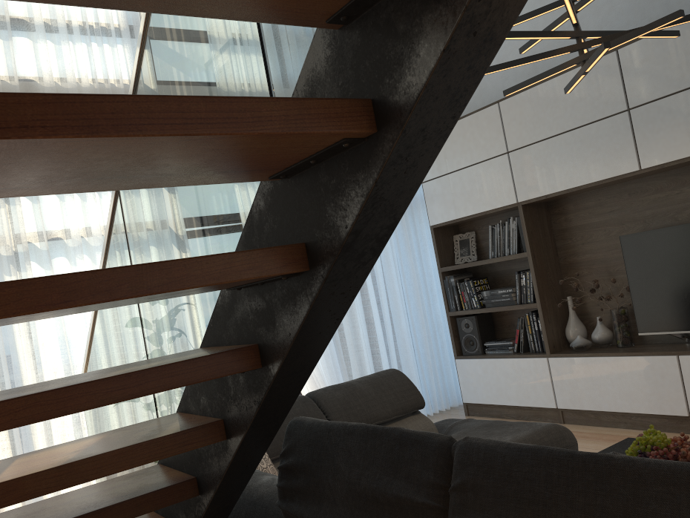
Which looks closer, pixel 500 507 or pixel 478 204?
pixel 500 507

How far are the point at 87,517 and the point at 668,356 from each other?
12.2ft

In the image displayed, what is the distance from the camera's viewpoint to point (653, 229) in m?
4.51

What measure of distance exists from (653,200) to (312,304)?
13.0 feet

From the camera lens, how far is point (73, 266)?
14.4 feet

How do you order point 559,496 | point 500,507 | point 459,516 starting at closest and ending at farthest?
point 559,496 < point 500,507 < point 459,516

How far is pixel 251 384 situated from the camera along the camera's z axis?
1.41 metres

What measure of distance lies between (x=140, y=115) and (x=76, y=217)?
4.04 m

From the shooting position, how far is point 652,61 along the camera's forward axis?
159 inches

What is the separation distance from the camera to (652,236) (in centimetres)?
437

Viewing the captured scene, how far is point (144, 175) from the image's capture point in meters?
0.97

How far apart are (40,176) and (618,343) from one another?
4523 millimetres

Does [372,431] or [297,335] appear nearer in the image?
[297,335]

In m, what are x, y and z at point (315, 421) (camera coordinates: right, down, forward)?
(-0.07, 0.41, 1.64)

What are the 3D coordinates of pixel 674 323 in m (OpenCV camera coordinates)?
(2.15, 0.43, 4.33)

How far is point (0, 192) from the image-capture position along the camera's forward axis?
909mm

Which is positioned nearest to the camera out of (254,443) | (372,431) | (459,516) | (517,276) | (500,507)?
(500,507)

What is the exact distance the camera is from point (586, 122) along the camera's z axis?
4.45m

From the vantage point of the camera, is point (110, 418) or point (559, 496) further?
point (110, 418)

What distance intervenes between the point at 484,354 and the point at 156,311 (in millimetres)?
4047

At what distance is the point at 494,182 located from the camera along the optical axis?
516 centimetres

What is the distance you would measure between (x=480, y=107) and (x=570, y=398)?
8.17 feet

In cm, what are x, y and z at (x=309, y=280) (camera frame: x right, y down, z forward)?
(-6, 4, 117)
